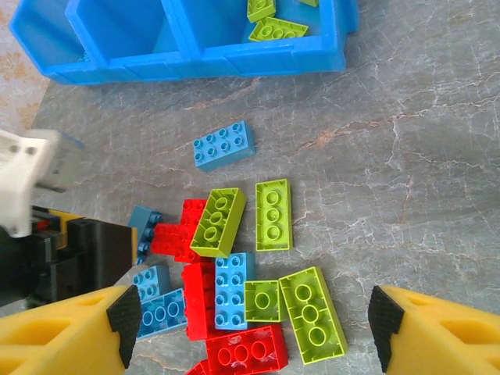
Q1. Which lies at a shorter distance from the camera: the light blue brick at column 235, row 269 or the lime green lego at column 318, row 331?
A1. the lime green lego

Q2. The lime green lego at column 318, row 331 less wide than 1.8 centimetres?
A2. no

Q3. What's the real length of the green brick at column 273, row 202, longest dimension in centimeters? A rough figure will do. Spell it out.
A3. six centimetres

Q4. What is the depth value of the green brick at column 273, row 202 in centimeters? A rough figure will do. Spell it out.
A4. twenty-eight centimetres

